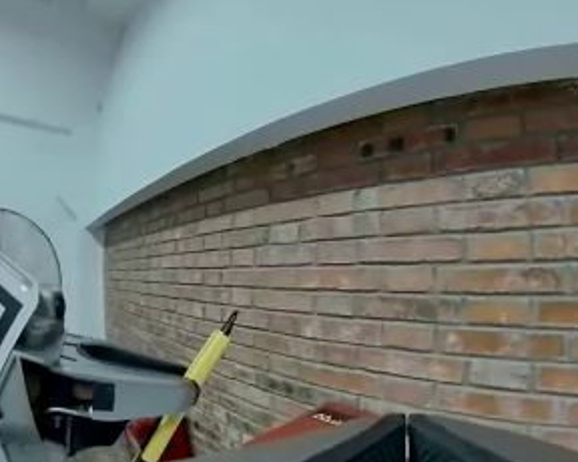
Q1. The spot at 360,390 is how far from the camera? Roughly is fine.
A1. 60 cm

Q2. Please report the distance between the lens and the spot at 153,223. Roughly is fine.
A2. 150 cm

Q3. Check which of the knife at 207,354 and the spot at 392,219 is farther from the camera.
A3. The spot at 392,219

Q4. What's the distance to the spot at 362,378 from the camera position? Roughly is fine.
A4. 60 cm

Q5. By how much does the camera's distance to the spot at 249,362 exceed its distance to the spot at 466,244? Roughly is fine.
A5. 41 cm

Q6. Range to the spot at 231,426? Roughly is fine.
A6. 94 cm

Q7. Give an estimate of the distance between the spot at 231,426 and the spot at 360,390. Roughly is fine.
A7. 57 cm

